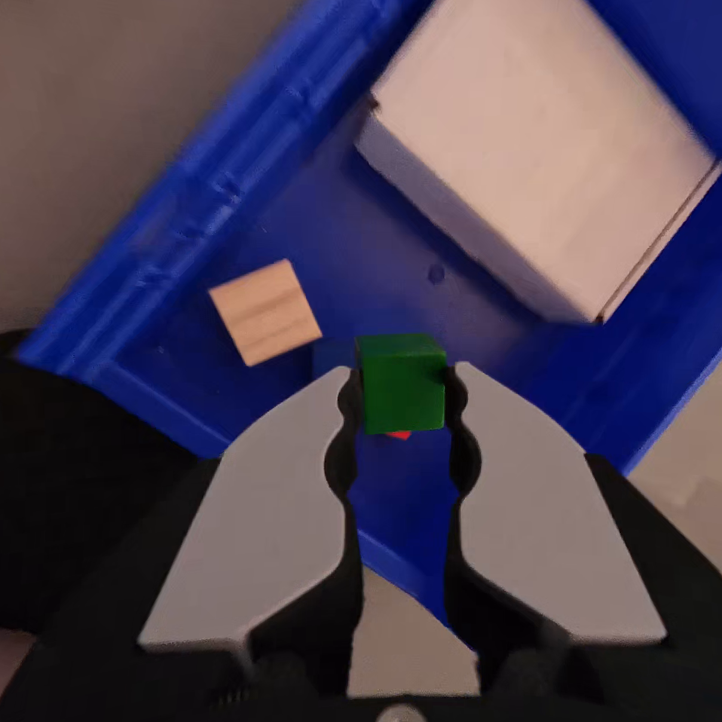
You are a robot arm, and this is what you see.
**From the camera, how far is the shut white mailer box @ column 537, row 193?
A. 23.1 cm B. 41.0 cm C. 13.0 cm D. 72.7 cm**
A. 23.1 cm

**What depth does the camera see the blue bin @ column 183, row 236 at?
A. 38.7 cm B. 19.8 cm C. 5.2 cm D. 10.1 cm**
B. 19.8 cm

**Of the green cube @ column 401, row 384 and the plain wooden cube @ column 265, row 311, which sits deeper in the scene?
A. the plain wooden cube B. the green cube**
A. the plain wooden cube

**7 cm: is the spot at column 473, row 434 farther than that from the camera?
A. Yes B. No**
A. Yes

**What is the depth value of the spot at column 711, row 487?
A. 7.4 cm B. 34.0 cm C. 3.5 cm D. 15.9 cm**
B. 34.0 cm

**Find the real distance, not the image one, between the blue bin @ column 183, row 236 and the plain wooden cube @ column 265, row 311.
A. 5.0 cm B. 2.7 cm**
A. 5.0 cm

